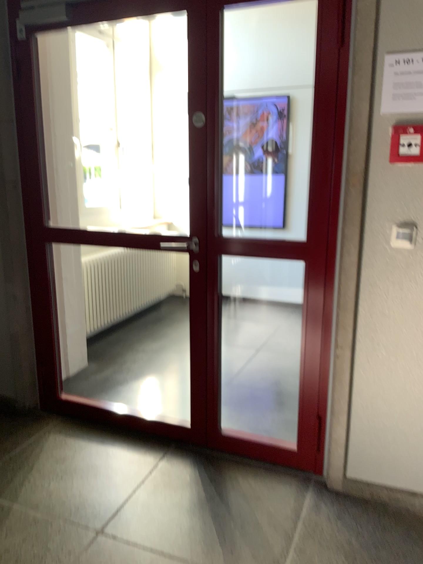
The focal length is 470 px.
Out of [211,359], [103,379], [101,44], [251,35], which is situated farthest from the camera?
[251,35]

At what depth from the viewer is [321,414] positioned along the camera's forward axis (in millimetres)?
2154

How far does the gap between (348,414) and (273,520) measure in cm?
54

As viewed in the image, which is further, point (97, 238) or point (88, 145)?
point (88, 145)

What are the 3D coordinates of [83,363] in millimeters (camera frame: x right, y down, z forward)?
(-938, 607, 3455)

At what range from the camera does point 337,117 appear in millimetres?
1867

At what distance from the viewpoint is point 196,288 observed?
7.40 ft

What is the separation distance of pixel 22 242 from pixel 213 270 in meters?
1.12

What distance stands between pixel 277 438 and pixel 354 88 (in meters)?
1.67

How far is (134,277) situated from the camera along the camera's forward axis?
14.7 feet

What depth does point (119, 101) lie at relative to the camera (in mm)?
4488

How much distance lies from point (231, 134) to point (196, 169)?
2805mm

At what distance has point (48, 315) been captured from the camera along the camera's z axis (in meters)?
2.65

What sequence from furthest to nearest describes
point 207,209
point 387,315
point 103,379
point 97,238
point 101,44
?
point 101,44, point 103,379, point 97,238, point 207,209, point 387,315

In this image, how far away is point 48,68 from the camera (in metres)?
2.76

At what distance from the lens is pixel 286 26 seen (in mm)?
4414

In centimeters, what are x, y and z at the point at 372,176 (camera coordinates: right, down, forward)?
(61, -40, 182)

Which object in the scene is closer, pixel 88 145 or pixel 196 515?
pixel 196 515

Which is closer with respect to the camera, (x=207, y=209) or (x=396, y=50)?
(x=396, y=50)

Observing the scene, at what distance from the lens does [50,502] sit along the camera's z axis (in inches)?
80.5

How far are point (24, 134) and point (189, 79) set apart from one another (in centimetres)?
98

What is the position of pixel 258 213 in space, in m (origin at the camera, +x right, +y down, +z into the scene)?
(0.46, -0.68, 4.85)

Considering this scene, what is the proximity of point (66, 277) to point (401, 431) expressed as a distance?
7.04ft
